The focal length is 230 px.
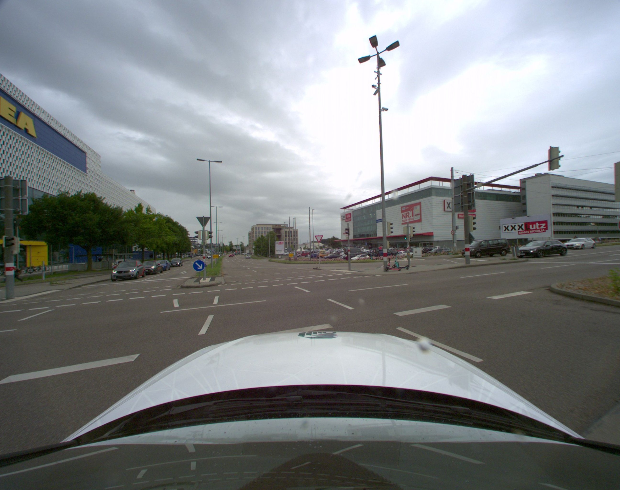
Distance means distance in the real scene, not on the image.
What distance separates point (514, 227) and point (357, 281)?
53.2 m

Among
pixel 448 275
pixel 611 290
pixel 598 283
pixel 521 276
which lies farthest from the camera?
pixel 448 275

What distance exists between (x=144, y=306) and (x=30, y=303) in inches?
279

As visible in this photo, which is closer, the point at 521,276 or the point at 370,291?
the point at 370,291

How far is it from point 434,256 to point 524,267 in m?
19.5

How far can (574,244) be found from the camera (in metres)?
29.5

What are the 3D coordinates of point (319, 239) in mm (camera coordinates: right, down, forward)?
(454, -410, 21759)

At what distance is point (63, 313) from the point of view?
7.31 metres

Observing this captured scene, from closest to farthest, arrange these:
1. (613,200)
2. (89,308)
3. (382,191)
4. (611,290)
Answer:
(611,290) → (613,200) → (89,308) → (382,191)

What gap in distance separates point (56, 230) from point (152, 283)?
24.3 meters

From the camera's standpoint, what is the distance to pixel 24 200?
12.6 metres

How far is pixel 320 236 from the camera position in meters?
21.7

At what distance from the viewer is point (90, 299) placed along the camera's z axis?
9.92 meters

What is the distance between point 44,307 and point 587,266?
2385cm

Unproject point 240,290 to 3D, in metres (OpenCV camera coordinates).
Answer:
(-3.21, 2.02, 10.06)

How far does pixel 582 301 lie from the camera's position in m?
5.25

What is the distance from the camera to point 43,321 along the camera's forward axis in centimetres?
640

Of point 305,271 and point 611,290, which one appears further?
point 305,271

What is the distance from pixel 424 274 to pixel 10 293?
985 inches

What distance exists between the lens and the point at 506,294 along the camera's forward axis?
21.0 ft

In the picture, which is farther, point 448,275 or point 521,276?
point 448,275

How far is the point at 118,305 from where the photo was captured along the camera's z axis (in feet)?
26.6

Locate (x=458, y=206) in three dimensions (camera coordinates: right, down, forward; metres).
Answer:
(10.69, -2.74, 17.16)
